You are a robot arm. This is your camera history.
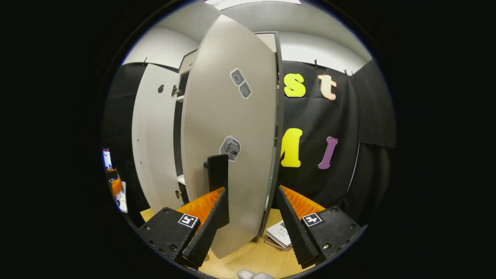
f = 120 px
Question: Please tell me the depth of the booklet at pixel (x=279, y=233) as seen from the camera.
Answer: From the viewpoint of this photo, the booklet at pixel (x=279, y=233) is 39.2 cm away.

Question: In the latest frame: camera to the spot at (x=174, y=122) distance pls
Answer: The spot at (x=174, y=122) appears at a camera distance of 46.6 cm.

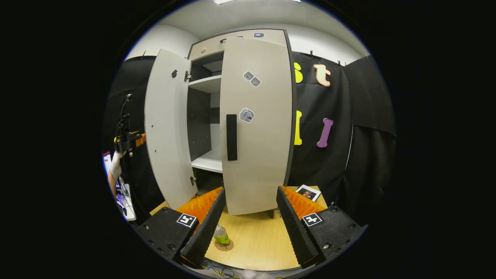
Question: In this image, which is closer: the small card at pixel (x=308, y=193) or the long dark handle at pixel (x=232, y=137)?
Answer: Looking at the small card at pixel (x=308, y=193) and the long dark handle at pixel (x=232, y=137), the camera sits closer to the long dark handle.

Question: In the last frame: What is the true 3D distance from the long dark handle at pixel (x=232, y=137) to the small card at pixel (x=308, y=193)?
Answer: Measured in 3D, the distance from the long dark handle at pixel (x=232, y=137) to the small card at pixel (x=308, y=193) is 62.3 cm.

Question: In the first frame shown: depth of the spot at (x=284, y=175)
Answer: The camera's distance to the spot at (x=284, y=175) comes out to 86.9 cm.

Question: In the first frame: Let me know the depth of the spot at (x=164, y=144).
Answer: The range from the camera to the spot at (x=164, y=144) is 42.8 cm.

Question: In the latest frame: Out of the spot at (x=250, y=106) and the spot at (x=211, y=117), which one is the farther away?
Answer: Comparing the spot at (x=250, y=106) with the spot at (x=211, y=117), the object at greater depth is the spot at (x=211, y=117).

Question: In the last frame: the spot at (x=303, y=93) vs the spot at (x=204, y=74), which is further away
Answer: Between the spot at (x=303, y=93) and the spot at (x=204, y=74), the greater distance from the camera belongs to the spot at (x=303, y=93).

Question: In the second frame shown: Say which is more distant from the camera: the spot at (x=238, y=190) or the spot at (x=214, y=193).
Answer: Seen from the camera, of the spot at (x=238, y=190) and the spot at (x=214, y=193) the further one is the spot at (x=238, y=190).

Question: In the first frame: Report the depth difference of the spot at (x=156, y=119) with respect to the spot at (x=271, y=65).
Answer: Compared with the spot at (x=271, y=65), the spot at (x=156, y=119) is farther from the lens by 9.5 cm.

